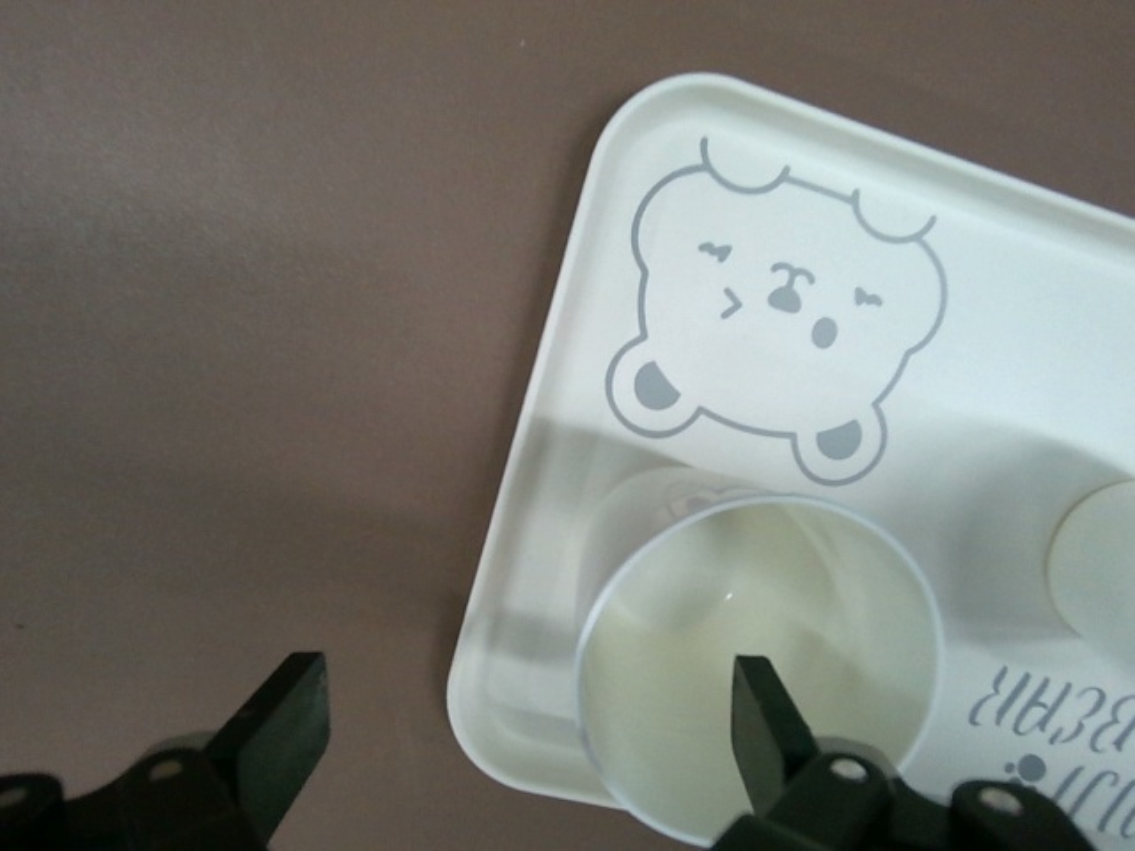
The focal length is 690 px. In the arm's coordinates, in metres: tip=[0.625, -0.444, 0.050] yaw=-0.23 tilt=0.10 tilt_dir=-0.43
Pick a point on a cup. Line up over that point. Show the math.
Cup: at (712, 568)
Where the gripper would land: (523, 614)
Offset right in the image: about 0.060 m
Offset up in the image: about 0.011 m
Image right, in the arm's axes = (cos(yaw), sin(yaw)) = (cos(-0.23), sin(-0.23)) = (0.974, -0.228)
Image up, in the arm's axes = (-sin(yaw), cos(yaw)) = (0.228, 0.974)
Move = offset right * image right + offset up * image up = 0.060 * (0.974, -0.228) + 0.011 * (0.228, 0.974) = (0.061, -0.003) m
New position = tip + move = (0.625, -0.444) + (0.061, -0.003) = (0.686, -0.447) m
Length of the move = sqrt(0.061^2 + (-0.003)^2) = 0.061 m
Lined up before moving (within 0.02 m)? 0.061 >= 0.02, so no
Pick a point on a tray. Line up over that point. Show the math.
Tray: at (931, 382)
Where the gripper would land: (523, 614)
Offset right in the image: about 0.133 m
Offset up in the image: about 0.069 m
Image right, in the arm's axes = (cos(yaw), sin(yaw)) = (cos(-0.23), sin(-0.23)) = (0.974, -0.228)
Image up, in the arm's axes = (-sin(yaw), cos(yaw)) = (0.228, 0.974)
Move = offset right * image right + offset up * image up = 0.133 * (0.974, -0.228) + 0.069 * (0.228, 0.974) = (0.145, 0.037) m
New position = tip + move = (0.625, -0.444) + (0.145, 0.037) = (0.770, -0.407) m
Length of the move = sqrt(0.145^2 + 0.037^2) = 0.150 m
Lined up before moving (within 0.02 m)? 0.150 >= 0.02, so no
